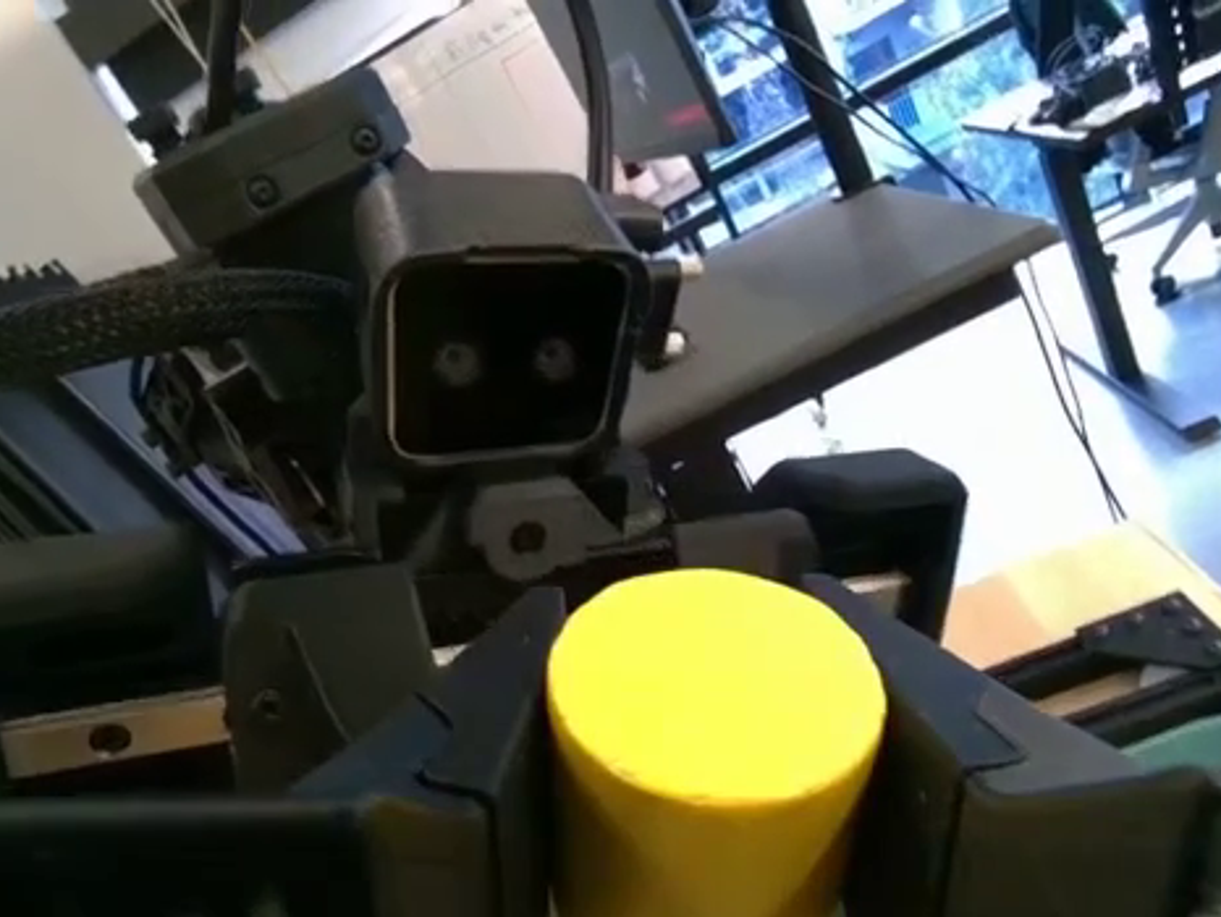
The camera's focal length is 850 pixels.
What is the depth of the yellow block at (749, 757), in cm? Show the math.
Actual size ≈ 2.6 cm
Endpoints: (559, 757), (873, 757)
Apparent size = 873 − 559 = 314 px
Depth = focal length × actual size / apparent size = 850 × 2.6 / 314 = 7.0 cm
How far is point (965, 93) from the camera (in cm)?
294.4
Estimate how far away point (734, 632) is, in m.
0.081
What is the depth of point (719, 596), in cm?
8.5
